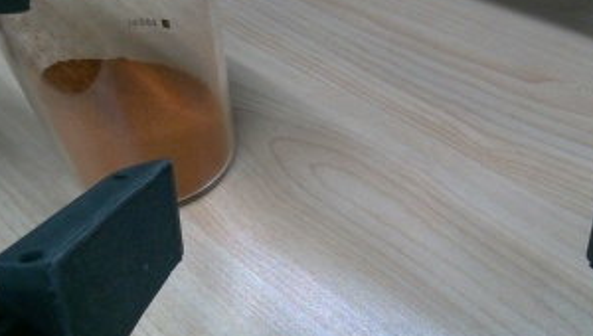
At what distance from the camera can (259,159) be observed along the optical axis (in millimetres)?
113

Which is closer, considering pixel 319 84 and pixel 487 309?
pixel 487 309

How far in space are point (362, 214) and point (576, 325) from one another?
0.049 m

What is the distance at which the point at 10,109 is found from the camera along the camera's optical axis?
4.95 inches

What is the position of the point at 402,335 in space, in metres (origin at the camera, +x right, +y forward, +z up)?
(0.020, 0.082, -0.032)

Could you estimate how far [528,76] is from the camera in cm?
14.0

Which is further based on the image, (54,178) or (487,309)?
(54,178)

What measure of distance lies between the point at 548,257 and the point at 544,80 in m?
0.074

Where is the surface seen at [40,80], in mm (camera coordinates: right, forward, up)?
(-44, 79, 16)

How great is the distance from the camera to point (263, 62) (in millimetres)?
144

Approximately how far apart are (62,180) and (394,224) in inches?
3.12

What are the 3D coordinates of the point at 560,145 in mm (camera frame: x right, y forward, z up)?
(77, 117, 6)

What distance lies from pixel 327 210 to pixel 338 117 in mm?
34

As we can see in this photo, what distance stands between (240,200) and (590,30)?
0.159 meters

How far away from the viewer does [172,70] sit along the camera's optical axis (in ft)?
0.270

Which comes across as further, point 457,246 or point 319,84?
point 319,84

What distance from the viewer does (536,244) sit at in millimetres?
95

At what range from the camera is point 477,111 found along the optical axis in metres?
0.127

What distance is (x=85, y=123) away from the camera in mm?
85

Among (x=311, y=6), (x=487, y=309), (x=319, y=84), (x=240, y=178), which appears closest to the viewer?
(x=487, y=309)

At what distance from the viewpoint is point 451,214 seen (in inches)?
3.98

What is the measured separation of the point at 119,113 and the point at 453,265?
0.244 ft

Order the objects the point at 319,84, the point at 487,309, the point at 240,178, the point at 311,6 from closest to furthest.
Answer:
the point at 487,309
the point at 240,178
the point at 319,84
the point at 311,6
